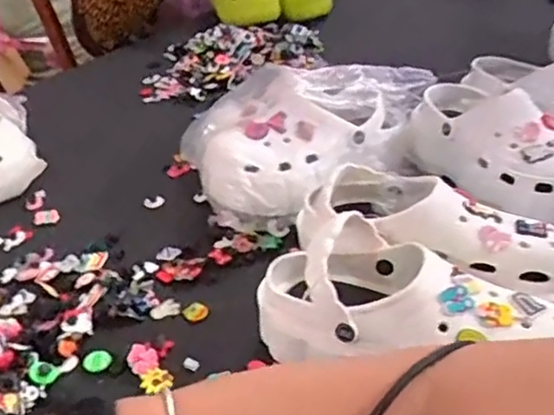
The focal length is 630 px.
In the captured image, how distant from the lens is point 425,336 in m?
0.484

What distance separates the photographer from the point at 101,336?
0.608m

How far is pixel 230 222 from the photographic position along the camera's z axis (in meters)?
0.691

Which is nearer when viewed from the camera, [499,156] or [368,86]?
[499,156]

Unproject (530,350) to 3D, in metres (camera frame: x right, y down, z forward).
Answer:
(0.130, 0.073, 0.330)

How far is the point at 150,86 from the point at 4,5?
1813 mm

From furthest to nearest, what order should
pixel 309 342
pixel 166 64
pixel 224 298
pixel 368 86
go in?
pixel 166 64 > pixel 368 86 > pixel 224 298 > pixel 309 342

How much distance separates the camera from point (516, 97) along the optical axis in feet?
2.419

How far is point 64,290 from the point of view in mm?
661

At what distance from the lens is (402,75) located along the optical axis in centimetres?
84.7

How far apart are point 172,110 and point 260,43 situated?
214 millimetres

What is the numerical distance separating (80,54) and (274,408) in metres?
1.575

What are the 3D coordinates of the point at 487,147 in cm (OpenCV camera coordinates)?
(22.9, -6.5, 69.7)

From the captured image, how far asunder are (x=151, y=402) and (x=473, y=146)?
0.531 meters

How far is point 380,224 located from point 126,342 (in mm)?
262

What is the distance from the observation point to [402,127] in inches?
31.12

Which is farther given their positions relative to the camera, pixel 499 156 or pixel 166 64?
pixel 166 64

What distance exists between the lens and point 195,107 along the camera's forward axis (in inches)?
40.47

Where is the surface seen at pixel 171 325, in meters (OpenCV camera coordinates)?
(-0.102, 0.115, 0.614)

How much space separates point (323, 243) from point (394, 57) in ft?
7.201

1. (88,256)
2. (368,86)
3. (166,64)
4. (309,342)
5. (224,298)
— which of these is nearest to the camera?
(309,342)

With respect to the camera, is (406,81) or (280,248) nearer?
(280,248)

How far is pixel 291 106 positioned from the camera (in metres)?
0.739
